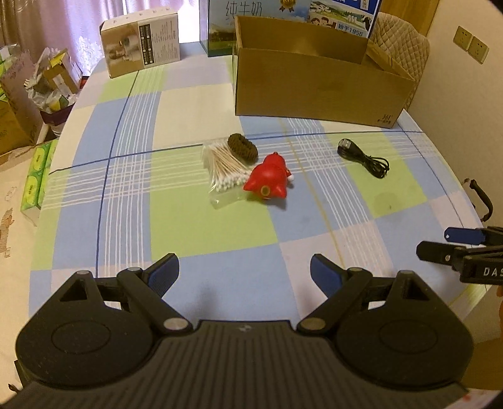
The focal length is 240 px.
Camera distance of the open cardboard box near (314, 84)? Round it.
about 33 cm
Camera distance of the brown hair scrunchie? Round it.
about 31 cm
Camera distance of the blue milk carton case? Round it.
about 45 cm
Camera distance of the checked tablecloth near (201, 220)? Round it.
about 28 cm
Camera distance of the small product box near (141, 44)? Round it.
about 41 cm
